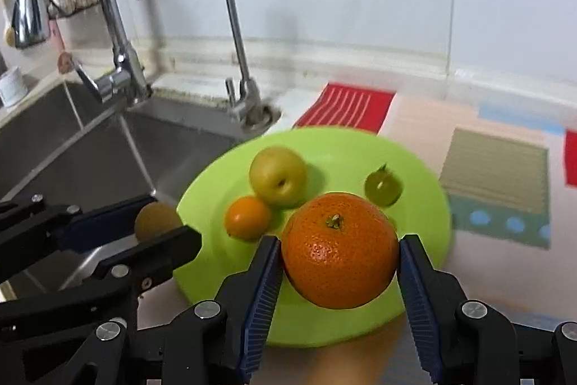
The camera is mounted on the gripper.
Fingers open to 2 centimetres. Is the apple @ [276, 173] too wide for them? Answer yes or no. Yes
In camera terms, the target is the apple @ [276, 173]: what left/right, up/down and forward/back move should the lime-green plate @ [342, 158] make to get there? 5.0 centimetres to the left, 1.0 centimetres down and 6.1 centimetres back
